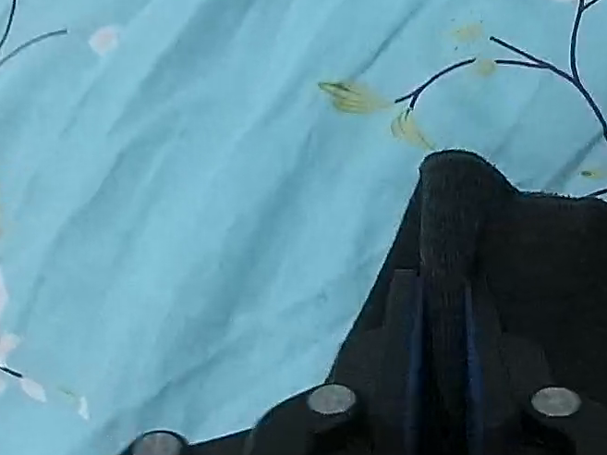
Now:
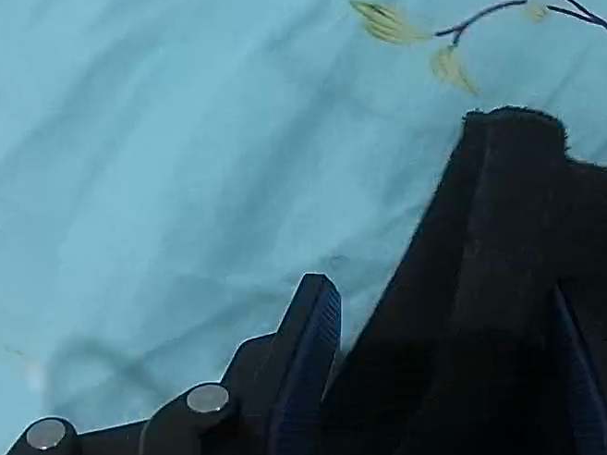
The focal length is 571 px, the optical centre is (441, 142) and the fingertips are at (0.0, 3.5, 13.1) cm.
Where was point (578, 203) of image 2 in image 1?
[522, 230]
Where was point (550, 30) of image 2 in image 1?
[498, 81]
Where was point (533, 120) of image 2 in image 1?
[463, 161]
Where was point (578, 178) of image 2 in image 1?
[521, 207]
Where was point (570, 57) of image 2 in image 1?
[519, 103]
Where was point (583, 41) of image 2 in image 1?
[531, 86]
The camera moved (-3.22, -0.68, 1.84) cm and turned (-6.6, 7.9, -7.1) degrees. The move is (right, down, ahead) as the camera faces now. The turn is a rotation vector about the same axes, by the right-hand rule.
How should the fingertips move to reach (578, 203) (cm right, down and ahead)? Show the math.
Match in image 1: (522, 230)
Lens distortion: small
With the camera's turn undone = (522, 230) rotated by (6.6, -7.9, 7.1) degrees = (435, 167)
Parallax in x = 435 - 578 = -143 px
Pixels from centre = 435 - 441 = -6 px
Depth = (focal length * move right - pixels from centre * move ahead) / parallax = (571 * (-3.22) - (-6) * 1.84) / (-143) = (-1838.62 - (-11.04)) / (-143) = -1827.58 / (-143) = 12.8 cm
Right of the camera = (x - centre x) * depth / focal length = (578 - 441) * 12.8 / 571 = 3.1 cm
Down from the camera = (y - centre y) * depth / focal length = (203 - 142) * 12.8 / 571 = 1.4 cm
Offset = (right, down, depth) - fingertips = (3.1, 1.4, 12.8) - (0.0, 3.5, 13.1) = (3.1, -2.1, -0.3) cm
Between the fingers? no
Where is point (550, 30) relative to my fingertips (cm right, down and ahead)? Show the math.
Match in image 1: (498, 81)
Lens distortion: small
With the camera's turn undone = (498, 81) rotated by (6.6, -7.9, 7.1) degrees = (431, 17)
Parallax in x = 431 - 550 = -119 px
Pixels from centre = 431 - 441 = -10 px
Depth = (focal length * move right - pixels from centre * move ahead) / parallax = (571 * (-3.22) - (-10) * 1.84) / (-119) = (-1838.62 - (-18.4)) / (-119) = -1820.22 / (-119) = 15.3 cm
Right of the camera = (x - centre x) * depth / focal length = (550 - 441) * 15.3 / 571 = 2.9 cm
Down from the camera = (y - centre y) * depth / focal length = (30 - 142) * 15.3 / 571 = -3.0 cm
Offset = (right, down, depth) - fingertips = (2.9, -3.0, 15.3) - (0.0, 3.5, 13.1) = (2.9, -6.5, 2.2) cm
Between the fingers? no
